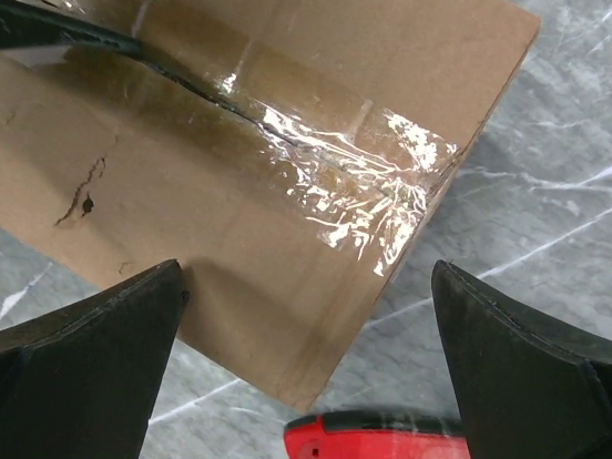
the spot at pixel 125,183 depth value	6.2 in.
camera-to-spot at pixel 348,338 distance	5.7 in.
deeper object, the spot at pixel 546,345 vs the spot at pixel 605,111	The spot at pixel 605,111.
Distance (the spot at pixel 605,111, the spot at pixel 603,151)	0.9 in.
the spot at pixel 360,220 to the spot at pixel 546,345 dist	3.1 in.
distance the spot at pixel 292,144 to the spot at pixel 348,338	2.7 in.
camera range to the spot at pixel 292,144	6.0 in.
camera-to-spot at pixel 360,220 distance	5.8 in.
